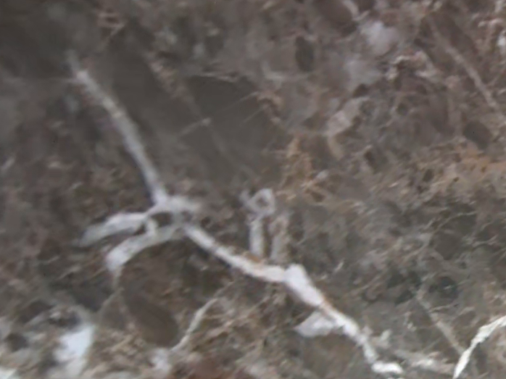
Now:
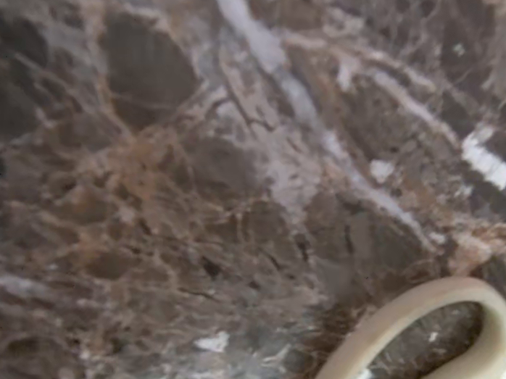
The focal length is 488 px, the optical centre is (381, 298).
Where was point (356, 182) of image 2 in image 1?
out of view
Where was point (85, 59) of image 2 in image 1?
out of view
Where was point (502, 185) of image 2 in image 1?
out of view
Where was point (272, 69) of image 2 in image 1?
out of view
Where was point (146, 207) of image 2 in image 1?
out of view
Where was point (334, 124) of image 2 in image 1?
out of view
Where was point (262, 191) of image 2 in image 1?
out of view
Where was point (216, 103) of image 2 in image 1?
out of view
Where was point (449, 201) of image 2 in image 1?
out of view
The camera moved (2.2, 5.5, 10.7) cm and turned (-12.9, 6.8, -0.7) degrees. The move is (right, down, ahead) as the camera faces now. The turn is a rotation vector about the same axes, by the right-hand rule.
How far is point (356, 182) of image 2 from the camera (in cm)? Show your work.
Same point in image 1: out of view, so can't triangulate
Depth by eye ≈ 11.1 cm
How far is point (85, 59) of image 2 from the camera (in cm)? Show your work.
Same point in image 1: out of view, so can't triangulate
Depth by eye ≈ 8.3 cm
